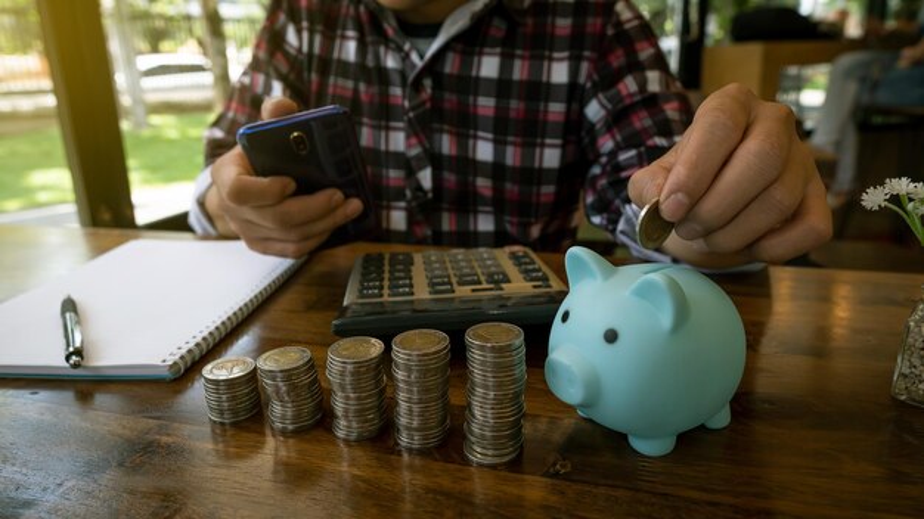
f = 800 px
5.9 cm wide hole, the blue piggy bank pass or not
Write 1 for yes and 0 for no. 0
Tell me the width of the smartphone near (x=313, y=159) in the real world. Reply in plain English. Looks like 6.7 cm.
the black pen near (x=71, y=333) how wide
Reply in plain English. Somewhere near 1.1 cm.
